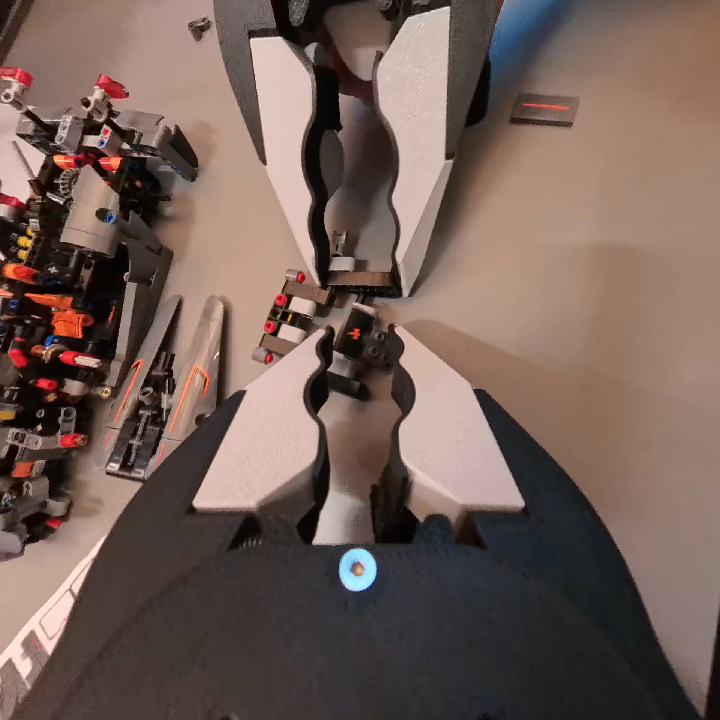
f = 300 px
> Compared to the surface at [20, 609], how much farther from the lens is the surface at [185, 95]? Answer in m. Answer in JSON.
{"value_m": 0.049}
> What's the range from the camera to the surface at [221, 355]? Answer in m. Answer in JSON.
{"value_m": 0.185}
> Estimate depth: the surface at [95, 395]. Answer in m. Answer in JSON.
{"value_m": 0.197}
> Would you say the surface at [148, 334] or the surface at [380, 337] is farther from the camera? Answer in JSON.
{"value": "surface at [148, 334]"}
